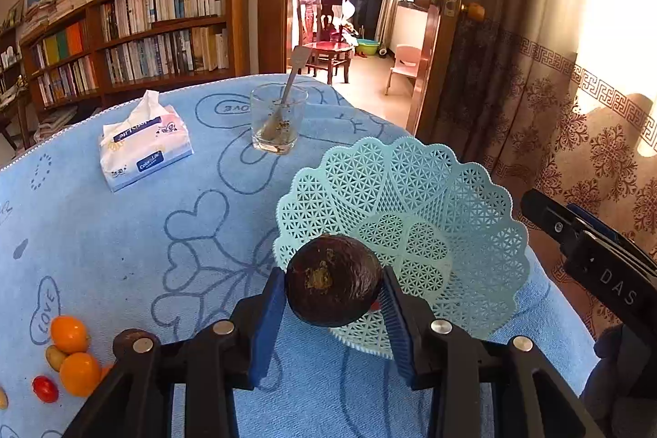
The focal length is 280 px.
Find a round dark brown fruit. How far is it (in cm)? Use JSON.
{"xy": [335, 280], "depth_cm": 10.8}
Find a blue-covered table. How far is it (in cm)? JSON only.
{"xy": [153, 248], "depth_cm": 23.3}
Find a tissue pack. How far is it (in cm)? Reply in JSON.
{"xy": [144, 144], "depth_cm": 28.5}
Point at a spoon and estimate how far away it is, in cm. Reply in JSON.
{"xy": [278, 121], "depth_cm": 32.4}
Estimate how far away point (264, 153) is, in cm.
34.8
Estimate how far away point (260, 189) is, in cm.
30.4
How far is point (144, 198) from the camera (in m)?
0.275
